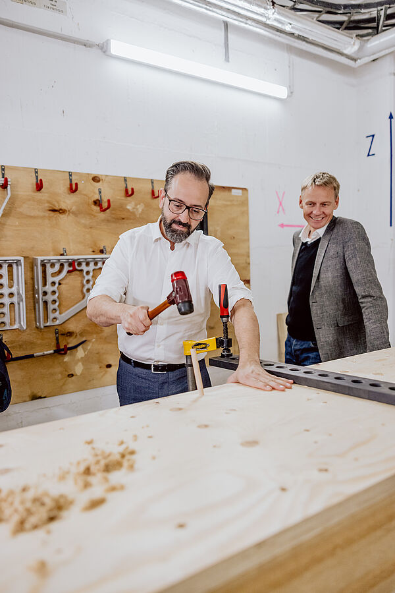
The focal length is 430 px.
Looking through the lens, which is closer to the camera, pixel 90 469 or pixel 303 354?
pixel 90 469

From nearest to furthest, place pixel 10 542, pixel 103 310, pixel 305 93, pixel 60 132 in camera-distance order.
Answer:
pixel 10 542, pixel 103 310, pixel 60 132, pixel 305 93

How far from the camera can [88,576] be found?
0.50 metres

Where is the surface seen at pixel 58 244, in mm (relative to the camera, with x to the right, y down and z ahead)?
(-805, -303, 2496)

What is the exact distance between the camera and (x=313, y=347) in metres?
2.55

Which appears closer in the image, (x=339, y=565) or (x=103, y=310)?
(x=339, y=565)

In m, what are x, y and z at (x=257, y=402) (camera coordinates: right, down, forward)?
(0.16, 0.29, 1.18)

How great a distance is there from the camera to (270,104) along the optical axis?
3.57 metres

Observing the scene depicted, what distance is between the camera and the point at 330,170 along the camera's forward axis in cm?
402

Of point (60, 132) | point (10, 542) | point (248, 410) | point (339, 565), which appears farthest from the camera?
point (60, 132)

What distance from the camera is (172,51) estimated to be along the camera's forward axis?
9.78 ft

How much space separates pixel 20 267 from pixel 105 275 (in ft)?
2.02

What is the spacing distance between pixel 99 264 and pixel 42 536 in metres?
2.11

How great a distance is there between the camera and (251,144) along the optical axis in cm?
346

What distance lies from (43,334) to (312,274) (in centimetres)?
160

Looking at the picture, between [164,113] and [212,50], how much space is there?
0.69m

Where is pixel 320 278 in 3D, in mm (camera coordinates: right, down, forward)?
(707, -104, 2473)

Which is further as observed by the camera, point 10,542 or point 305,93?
point 305,93

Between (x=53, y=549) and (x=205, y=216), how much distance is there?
2734mm

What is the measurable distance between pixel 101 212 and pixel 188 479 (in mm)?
2158

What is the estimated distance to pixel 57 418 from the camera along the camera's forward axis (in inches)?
98.7

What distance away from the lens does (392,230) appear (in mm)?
3883

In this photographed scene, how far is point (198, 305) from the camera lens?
6.90ft
